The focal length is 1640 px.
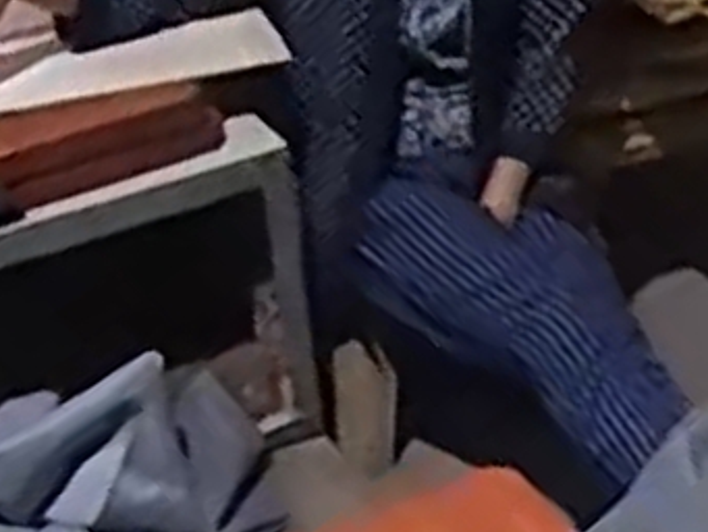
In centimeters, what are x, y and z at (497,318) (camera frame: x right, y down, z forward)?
(16.9, 6.2, 194.6)

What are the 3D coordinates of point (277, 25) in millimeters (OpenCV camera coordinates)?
(-90, -280, 1914)

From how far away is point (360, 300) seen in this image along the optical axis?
200.1 centimetres

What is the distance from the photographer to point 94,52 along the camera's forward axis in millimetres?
1828

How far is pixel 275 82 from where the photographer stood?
186.6 cm

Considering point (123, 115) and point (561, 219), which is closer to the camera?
point (123, 115)

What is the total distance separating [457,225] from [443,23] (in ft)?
0.788

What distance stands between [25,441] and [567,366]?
0.652 metres

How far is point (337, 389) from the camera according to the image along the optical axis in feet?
6.847

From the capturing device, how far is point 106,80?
1.805 m

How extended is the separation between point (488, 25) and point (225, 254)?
0.463m

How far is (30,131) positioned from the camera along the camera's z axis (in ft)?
5.623

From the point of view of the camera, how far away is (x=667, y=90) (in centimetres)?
221.3

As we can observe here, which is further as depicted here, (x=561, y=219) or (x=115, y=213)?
(x=561, y=219)

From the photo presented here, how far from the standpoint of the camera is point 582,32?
2.019 meters

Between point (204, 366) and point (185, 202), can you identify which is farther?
point (204, 366)

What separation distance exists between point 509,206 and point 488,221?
0.101 ft

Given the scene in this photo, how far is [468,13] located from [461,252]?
0.933ft

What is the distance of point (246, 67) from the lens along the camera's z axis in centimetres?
184.4

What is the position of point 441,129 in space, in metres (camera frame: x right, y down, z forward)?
(0.103, -0.161, 1.947)

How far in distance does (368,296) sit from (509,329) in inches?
7.07
